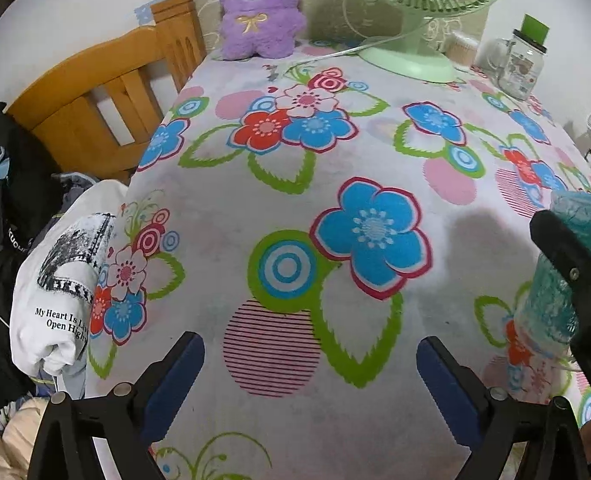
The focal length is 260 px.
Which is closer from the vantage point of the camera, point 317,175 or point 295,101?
point 317,175

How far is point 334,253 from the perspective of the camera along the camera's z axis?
171mm

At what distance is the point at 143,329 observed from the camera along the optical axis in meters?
0.150

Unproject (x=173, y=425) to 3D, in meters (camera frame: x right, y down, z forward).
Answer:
(-0.077, 0.111, 0.118)

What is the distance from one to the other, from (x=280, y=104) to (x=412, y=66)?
8.68 inches

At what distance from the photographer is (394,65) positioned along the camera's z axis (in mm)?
310

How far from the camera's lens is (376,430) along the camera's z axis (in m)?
0.114

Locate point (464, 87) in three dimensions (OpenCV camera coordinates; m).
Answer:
(0.266, -0.254, 0.306)

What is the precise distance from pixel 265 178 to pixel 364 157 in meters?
0.087

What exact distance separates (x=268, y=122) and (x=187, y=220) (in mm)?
131

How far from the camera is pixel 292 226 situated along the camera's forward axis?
0.183 m

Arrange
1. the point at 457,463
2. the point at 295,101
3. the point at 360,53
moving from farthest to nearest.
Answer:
1. the point at 360,53
2. the point at 295,101
3. the point at 457,463

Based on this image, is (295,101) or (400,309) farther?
(295,101)

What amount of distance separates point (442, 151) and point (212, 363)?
265mm

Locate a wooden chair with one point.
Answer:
[105, 99]

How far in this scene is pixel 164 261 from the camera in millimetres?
175

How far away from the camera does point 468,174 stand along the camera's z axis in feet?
0.670

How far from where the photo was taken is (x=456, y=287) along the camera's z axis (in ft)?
0.503
